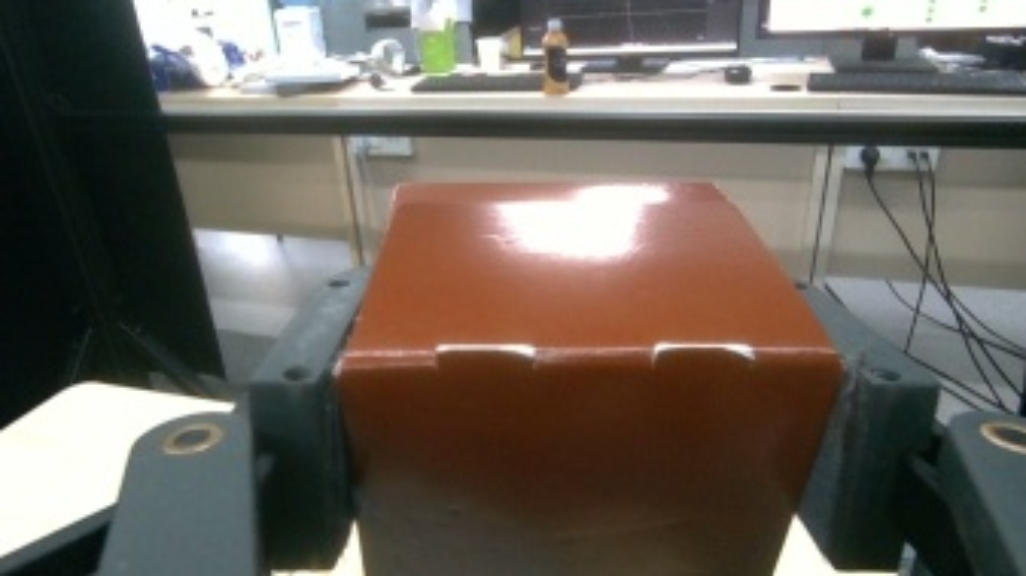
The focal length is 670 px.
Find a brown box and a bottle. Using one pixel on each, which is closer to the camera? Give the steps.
Brown box: pixel (592, 364), depth ~ 6.9 cm
Bottle: pixel (555, 38), depth ~ 146.6 cm
Comparison: 6.9 < 146.6
Closer to the camera: brown box
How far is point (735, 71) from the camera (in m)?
1.563
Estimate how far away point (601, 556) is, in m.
0.083
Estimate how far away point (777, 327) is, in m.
0.073
